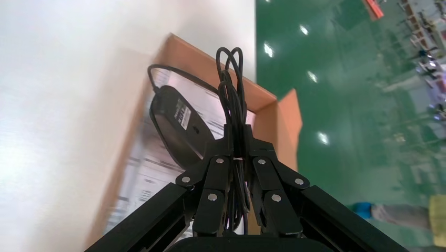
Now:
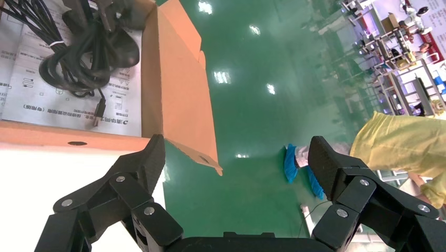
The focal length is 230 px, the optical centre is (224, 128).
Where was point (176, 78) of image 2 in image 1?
hidden
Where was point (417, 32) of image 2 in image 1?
out of view
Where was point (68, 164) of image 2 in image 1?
out of view
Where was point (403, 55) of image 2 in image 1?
out of view
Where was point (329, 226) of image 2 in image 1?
on the gripper
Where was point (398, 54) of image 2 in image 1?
out of view
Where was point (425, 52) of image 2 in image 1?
out of view
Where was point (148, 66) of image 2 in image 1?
hidden
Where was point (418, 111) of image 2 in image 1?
out of view
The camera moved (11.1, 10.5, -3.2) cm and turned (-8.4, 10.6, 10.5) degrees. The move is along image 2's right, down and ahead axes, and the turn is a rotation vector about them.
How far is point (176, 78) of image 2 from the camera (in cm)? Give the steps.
Match in image 1: hidden, so can't triangulate
Depth: about 35.5 cm
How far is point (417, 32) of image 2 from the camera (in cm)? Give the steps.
Match in image 1: out of view, so can't triangulate
Depth: about 448.1 cm
